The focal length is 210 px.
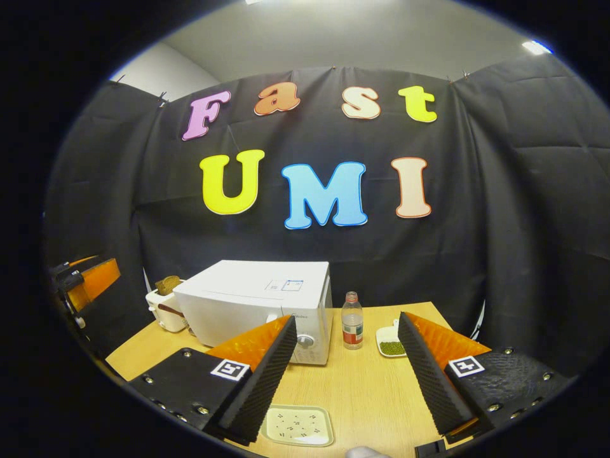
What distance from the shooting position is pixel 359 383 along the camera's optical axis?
34.2cm

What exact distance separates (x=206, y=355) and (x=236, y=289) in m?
0.418

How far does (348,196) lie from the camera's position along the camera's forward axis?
2.633 ft

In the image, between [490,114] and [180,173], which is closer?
[490,114]

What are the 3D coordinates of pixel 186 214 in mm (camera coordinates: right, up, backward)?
(-602, 82, -896)

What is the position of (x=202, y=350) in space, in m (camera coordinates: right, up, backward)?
(-0.352, -0.418, -0.475)

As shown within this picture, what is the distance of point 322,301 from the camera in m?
0.448

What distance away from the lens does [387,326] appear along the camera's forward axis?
21.41 inches

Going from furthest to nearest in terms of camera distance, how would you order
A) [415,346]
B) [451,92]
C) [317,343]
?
1. [451,92]
2. [317,343]
3. [415,346]

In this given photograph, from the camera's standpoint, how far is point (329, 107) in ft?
2.565

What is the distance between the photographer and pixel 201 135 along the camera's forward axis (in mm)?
862

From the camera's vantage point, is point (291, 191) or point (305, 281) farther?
point (291, 191)

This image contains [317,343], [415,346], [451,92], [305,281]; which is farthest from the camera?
[451,92]

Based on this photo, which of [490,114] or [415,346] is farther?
[490,114]

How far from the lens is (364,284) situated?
32.01 inches

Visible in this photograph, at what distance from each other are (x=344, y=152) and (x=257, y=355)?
33.21 inches

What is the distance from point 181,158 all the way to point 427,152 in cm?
121.9

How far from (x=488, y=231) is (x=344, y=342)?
69.3 cm

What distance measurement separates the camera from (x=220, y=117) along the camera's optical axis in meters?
0.848

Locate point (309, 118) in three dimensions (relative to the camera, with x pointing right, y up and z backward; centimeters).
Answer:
(-0.7, 56.2, -79.7)

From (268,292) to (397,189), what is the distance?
660mm

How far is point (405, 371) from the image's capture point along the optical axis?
0.341 metres

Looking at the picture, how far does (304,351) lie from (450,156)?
101.0cm
